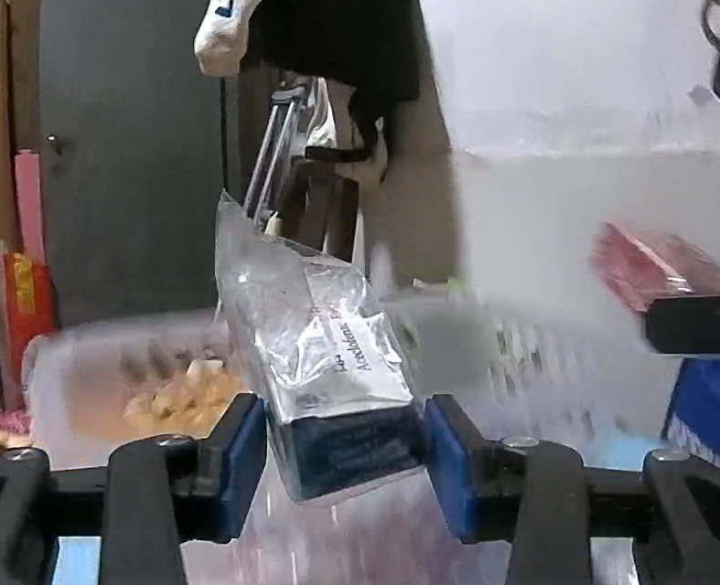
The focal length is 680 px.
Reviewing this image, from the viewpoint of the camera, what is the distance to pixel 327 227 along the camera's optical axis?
1.744 meters

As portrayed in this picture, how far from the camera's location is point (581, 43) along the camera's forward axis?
1000mm

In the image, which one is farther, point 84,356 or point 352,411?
point 84,356

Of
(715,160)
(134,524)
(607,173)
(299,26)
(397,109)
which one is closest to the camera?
(134,524)

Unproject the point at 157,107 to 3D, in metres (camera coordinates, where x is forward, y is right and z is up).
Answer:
(2.561, -0.804, 0.732)

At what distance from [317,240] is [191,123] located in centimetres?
118.1

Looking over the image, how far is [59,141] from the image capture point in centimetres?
238.0

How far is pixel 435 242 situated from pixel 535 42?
498 millimetres

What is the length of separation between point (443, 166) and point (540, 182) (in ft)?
0.987

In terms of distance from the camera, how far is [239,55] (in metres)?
1.189

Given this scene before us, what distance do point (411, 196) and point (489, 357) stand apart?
3.624 feet

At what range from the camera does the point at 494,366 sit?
426mm

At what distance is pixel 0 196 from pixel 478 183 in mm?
1903

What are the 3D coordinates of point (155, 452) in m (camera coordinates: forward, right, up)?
(0.106, -0.033, -0.026)

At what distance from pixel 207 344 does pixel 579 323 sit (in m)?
0.831

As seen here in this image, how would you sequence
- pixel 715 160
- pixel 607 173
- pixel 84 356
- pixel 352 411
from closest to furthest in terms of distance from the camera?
pixel 352 411
pixel 84 356
pixel 715 160
pixel 607 173

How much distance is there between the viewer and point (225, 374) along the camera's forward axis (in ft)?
1.282

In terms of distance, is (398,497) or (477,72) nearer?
(398,497)

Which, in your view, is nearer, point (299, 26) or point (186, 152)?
point (299, 26)

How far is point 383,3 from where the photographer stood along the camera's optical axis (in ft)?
4.414

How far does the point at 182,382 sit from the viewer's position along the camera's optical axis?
38.3 centimetres

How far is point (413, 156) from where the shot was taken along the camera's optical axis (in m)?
1.478

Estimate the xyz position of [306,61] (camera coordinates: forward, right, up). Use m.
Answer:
(1.264, -0.104, 0.446)
